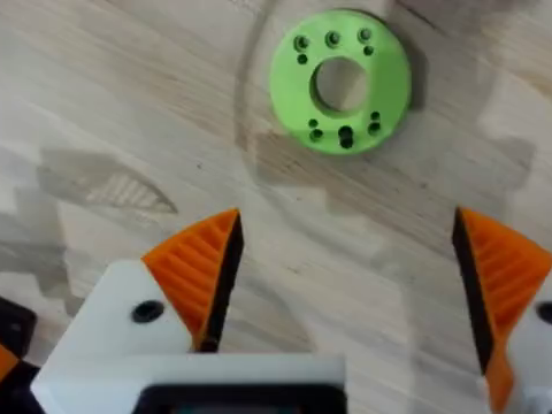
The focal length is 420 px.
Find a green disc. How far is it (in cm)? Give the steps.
Position in the image: (339, 33)
Endpoints: (270, 82), (409, 82)
Size in the image = 409 - 270 = 139 px
Actual size ≈ 8.5 cm
Depth = focal length · actual size / size in the image = 420 · 8.5 / 139 = 25.7 cm
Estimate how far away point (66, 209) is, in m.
0.33
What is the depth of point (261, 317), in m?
0.37
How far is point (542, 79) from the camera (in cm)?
26.8
